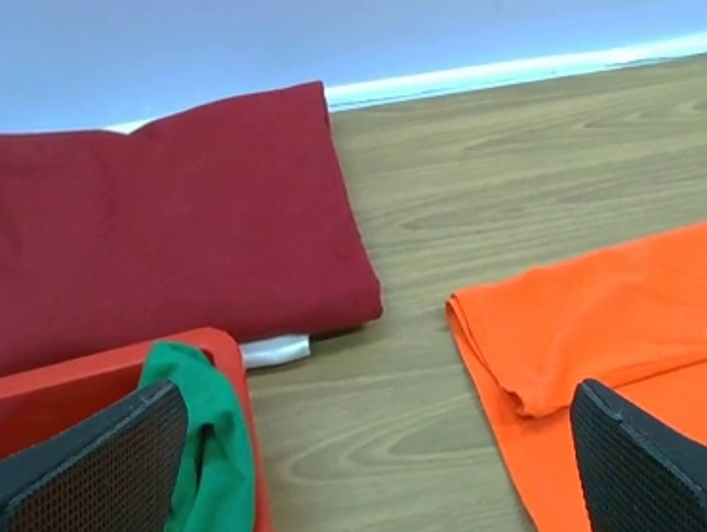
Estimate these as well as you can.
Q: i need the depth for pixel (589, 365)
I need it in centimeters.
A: 43.5 centimeters.
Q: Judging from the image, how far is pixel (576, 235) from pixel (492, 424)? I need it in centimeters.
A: Just about 16.1 centimeters.
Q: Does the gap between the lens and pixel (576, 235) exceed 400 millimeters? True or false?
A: true
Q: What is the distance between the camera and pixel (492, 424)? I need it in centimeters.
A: 42.2 centimeters or so.
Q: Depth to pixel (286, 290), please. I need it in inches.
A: Close to 17.6 inches.
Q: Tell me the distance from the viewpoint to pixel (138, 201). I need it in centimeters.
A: It's roughly 51.4 centimeters from the lens.
